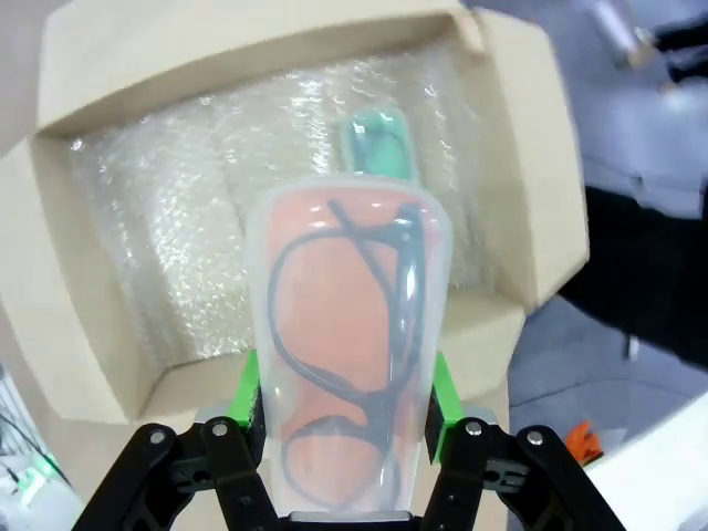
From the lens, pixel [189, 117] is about 0.300 meters away.
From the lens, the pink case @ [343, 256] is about 0.115 meters away.
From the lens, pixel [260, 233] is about 0.117 meters away.
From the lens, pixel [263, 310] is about 0.119 meters away.
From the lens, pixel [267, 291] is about 0.118 meters away.
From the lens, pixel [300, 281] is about 0.116 meters away.
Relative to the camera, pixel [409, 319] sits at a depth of 0.119 meters.
